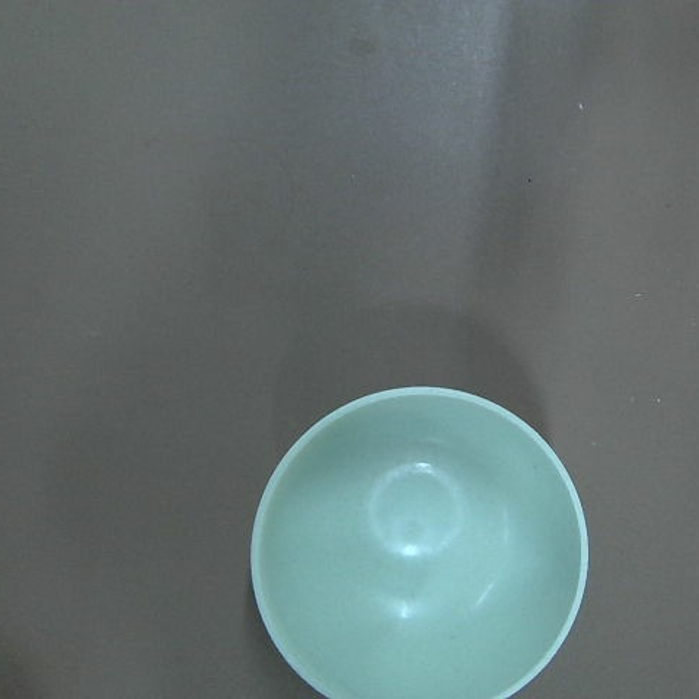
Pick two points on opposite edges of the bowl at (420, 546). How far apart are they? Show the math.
True span ≈ 13.4 cm
Edge pixels: (252, 543), (586, 543)
Span in the image = 586 - 252 = 334 px
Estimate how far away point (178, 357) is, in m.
0.321
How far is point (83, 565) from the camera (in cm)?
31.9
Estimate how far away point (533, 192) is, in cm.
32.9
